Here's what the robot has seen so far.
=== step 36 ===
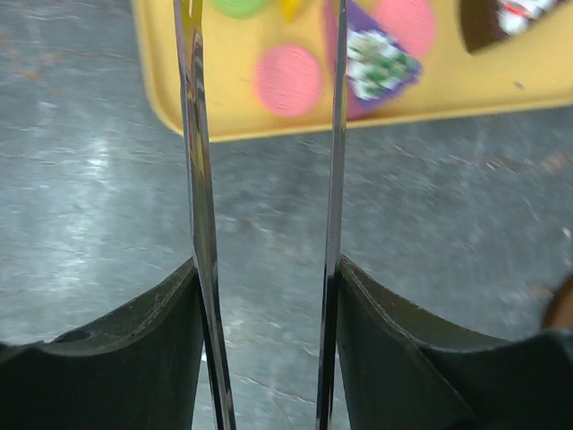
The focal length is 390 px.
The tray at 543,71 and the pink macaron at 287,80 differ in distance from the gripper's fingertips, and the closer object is the pink macaron.
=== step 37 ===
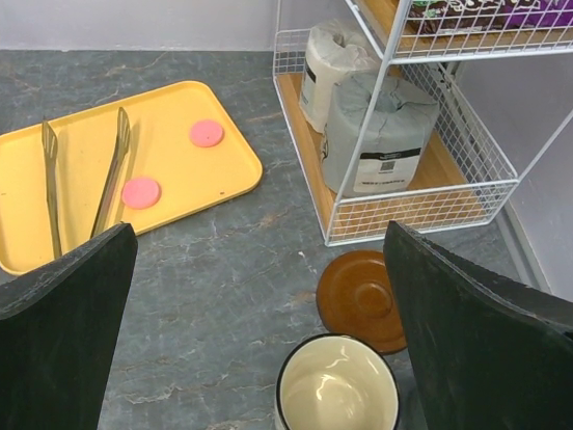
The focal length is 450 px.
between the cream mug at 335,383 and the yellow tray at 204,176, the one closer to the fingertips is the cream mug.
